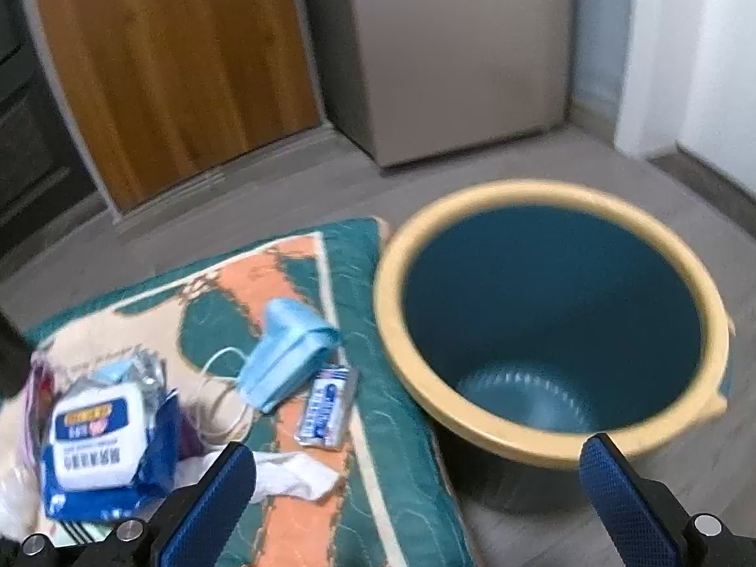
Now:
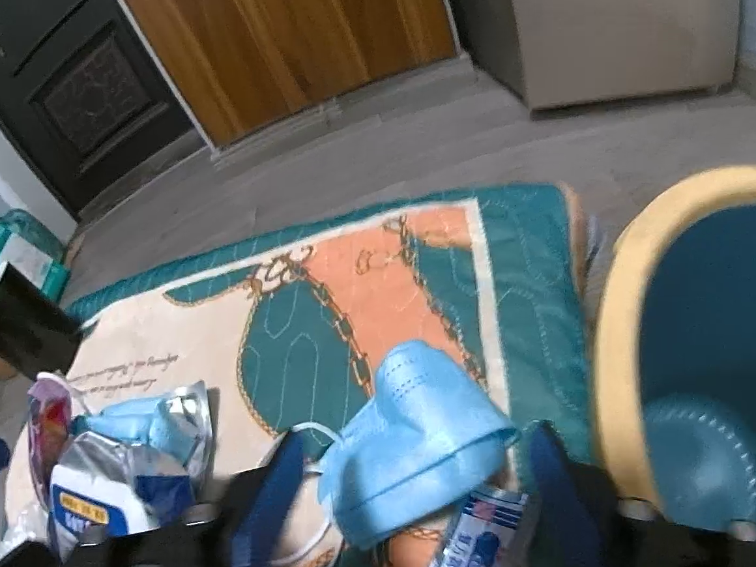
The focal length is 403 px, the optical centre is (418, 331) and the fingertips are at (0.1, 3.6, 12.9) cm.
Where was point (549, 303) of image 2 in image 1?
[360, 279]
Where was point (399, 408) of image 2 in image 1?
[276, 323]
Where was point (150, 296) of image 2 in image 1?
[101, 315]
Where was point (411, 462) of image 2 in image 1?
[283, 344]
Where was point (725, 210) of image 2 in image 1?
[480, 214]
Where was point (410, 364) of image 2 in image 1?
[281, 303]
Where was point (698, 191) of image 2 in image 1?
[451, 203]
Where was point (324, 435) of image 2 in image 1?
[237, 354]
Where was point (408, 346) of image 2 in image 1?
[281, 300]
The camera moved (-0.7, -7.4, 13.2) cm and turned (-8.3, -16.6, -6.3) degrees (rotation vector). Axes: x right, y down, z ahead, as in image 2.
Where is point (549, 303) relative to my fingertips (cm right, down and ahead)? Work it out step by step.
In image 1: (360, 279)
Lens distortion: small
Corrected for the turn = (360, 279) rotated by (8.3, 16.6, 6.3) degrees = (487, 218)
Shift in y = 218 - 303 = -85 px
Pixels from centre = 218 - 331 = -113 px
Depth = (focal length * move down - pixels from centre * move ahead) / shift = (403 * (-7.4) - (-113) * 13.2) / (-85) = (-2982.2 - (-1491.6)) / (-85) = -1490.6 / (-85) = 17.5 cm
Right of the camera ~ 5.9 cm
Down from the camera ~ -1.3 cm
Offset = (right, down, depth) - fingertips = (5.9, -1.3, 17.5) - (0.1, 3.6, 12.9) = (5.8, -4.9, 4.6) cm
Between the fingers? no
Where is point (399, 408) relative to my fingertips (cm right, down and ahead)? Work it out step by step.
In image 1: (276, 323)
Lens distortion: small
Corrected for the turn = (276, 323) rotated by (8.3, 16.6, 6.3) degrees = (402, 257)
Shift in y = 257 - 408 = -151 px
Pixels from centre = 257 - 331 = -74 px
Depth = (focal length * move down - pixels from centre * move ahead) / shift = (403 * (-7.4) - (-74) * 13.2) / (-151) = (-2982.2 - (-976.8)) / (-151) = -2005.4 / (-151) = 13.3 cm
Right of the camera = (x - centre x) * depth / focal length = (399 - 418) * 13.3 / 403 = -0.6 cm
Down from the camera = (y - centre y) * depth / focal length = (408 - 331) * 13.3 / 403 = 2.5 cm
Offset = (right, down, depth) - fingertips = (-0.6, 2.5, 13.3) - (0.1, 3.6, 12.9) = (-0.7, -1.1, 0.4) cm
Between the fingers? maybe
